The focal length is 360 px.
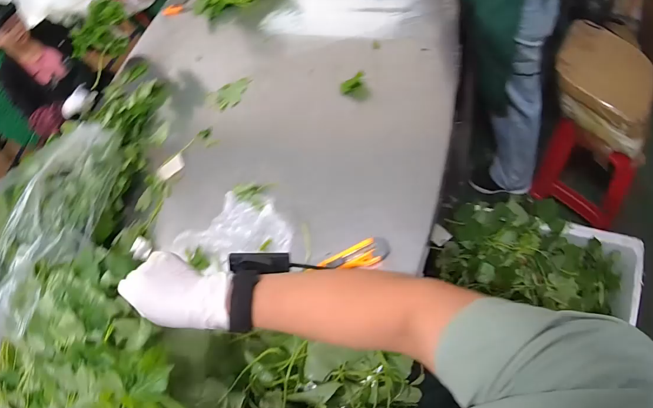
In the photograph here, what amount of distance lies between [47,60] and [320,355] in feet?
4.88

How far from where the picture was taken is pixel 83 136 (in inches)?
31.51

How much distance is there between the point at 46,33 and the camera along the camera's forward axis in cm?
108.2

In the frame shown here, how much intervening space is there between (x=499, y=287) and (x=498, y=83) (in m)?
0.53

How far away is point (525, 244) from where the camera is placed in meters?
0.92

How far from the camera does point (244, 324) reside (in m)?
0.33

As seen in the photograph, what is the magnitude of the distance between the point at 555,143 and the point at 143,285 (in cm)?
145.0

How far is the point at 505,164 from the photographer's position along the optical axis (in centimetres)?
123.1

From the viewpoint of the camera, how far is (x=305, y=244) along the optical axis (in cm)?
61.3

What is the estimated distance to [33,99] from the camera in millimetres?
1031

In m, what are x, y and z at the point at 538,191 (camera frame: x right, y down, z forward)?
(0.886, -0.041, 1.299)

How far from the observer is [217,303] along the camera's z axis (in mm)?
332

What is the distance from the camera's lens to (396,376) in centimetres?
46.7

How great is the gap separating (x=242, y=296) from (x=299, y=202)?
0.33 m

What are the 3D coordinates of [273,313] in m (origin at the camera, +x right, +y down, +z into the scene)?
(-0.047, 0.103, 0.331)

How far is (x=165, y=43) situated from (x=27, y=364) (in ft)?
3.93

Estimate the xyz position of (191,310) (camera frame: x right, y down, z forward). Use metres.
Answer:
(-0.131, 0.109, 0.334)
